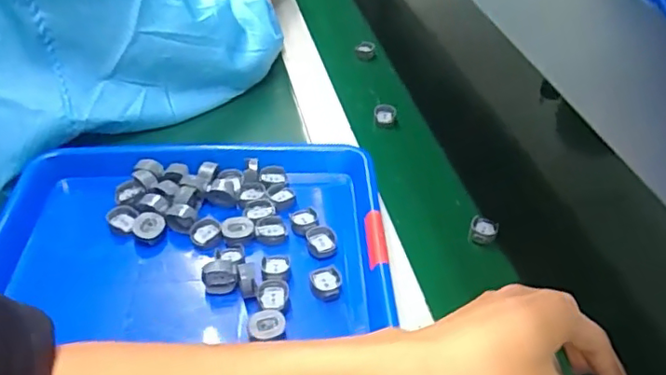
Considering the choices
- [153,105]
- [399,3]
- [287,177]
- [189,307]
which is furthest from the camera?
[399,3]

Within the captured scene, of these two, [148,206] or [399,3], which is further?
[399,3]

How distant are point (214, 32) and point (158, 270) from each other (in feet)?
0.933

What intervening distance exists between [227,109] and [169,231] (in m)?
0.219

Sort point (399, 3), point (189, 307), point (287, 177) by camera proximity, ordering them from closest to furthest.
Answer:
point (189, 307)
point (287, 177)
point (399, 3)

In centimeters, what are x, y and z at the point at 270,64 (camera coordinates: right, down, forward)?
(-7.6, -15.0, 70.0)

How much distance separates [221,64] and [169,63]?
5.9 centimetres

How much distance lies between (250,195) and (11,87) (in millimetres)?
259

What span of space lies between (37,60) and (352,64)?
1.301 ft

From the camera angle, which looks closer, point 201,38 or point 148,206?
point 148,206

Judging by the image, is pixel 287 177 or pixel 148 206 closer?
pixel 148 206

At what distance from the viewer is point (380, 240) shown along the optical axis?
489 mm

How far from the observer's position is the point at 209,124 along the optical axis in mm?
674

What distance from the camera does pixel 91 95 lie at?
0.588 metres

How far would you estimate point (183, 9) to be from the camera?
60.4 cm

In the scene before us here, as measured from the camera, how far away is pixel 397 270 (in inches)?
19.92

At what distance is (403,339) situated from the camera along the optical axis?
12.70 inches

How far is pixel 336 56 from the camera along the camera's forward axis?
84.0cm

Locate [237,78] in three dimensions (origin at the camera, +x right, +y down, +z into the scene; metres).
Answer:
(-0.112, -0.127, 0.667)

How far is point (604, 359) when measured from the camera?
1.121 feet

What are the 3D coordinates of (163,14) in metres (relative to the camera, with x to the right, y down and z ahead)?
(-0.174, -0.177, 0.589)

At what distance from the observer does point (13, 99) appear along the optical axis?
56.7 centimetres

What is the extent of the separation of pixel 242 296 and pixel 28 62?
1.072 feet
